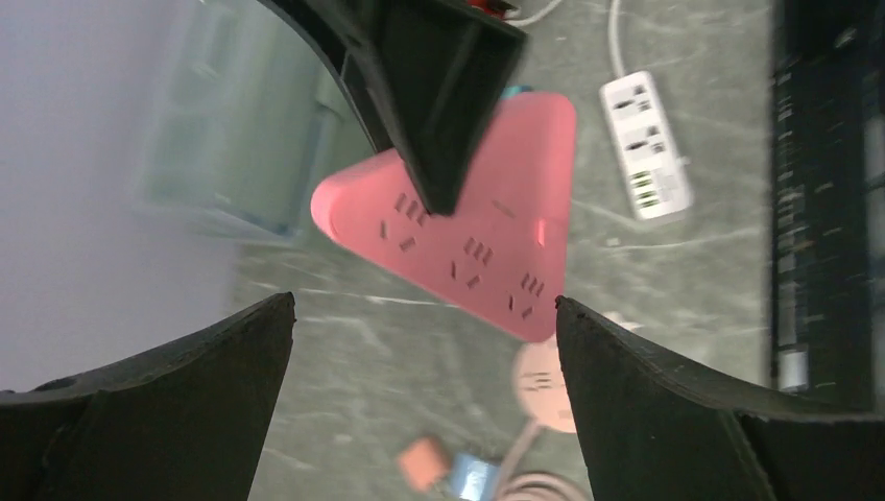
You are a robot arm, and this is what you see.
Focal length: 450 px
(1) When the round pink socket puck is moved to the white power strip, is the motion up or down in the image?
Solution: Up.
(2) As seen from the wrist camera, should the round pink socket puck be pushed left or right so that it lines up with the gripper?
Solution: Left.
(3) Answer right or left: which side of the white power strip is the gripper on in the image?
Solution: Left.
